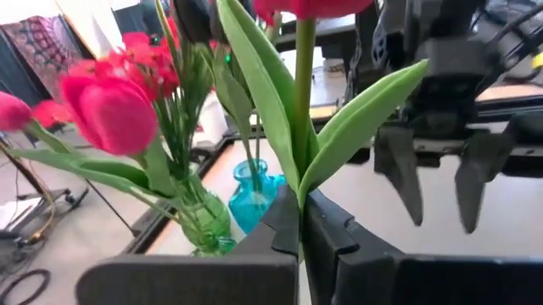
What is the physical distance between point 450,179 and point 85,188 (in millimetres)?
3335

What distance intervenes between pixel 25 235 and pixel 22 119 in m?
2.876

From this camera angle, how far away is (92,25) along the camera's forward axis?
4.630 metres

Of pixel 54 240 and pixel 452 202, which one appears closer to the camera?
pixel 452 202

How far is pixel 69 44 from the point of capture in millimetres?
4398

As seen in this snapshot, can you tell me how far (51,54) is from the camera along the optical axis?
164.10 inches

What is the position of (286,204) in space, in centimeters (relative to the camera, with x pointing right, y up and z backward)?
(0.4, -1.5, -8.6)

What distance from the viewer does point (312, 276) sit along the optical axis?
0.084 m

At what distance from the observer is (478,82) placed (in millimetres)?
205

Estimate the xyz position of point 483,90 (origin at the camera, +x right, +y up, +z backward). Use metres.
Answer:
(0.166, 0.052, -0.215)

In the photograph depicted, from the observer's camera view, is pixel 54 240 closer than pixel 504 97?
No

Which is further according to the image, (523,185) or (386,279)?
(523,185)

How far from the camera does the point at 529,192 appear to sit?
1.233 feet

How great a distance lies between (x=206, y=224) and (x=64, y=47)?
5.384m

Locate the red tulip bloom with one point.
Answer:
(310, 8)

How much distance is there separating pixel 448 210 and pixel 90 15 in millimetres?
5890

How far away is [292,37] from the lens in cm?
116.1

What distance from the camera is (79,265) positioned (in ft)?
6.235
